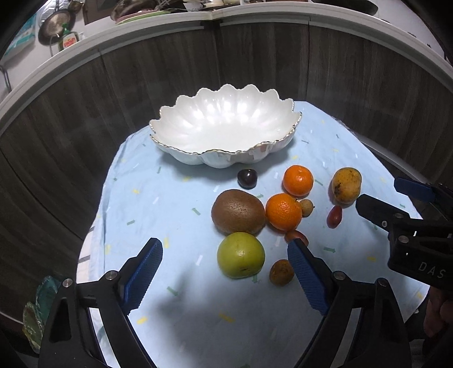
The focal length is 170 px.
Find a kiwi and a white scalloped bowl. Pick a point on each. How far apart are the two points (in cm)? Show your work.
Kiwi: at (236, 211), depth ≈ 17.9 cm
White scalloped bowl: at (228, 125), depth ≈ 37.3 cm
Offset in the image plane ≈ 17.0 cm
Depth offset = 37.3 - 17.9 = 19.4 cm
Straight-line distance = √(offset in the image plane² + depth offset²) = √(17.0² + 19.4²) = 25.8 cm
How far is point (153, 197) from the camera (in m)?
0.26
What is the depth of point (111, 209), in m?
0.25
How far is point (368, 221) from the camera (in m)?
0.19
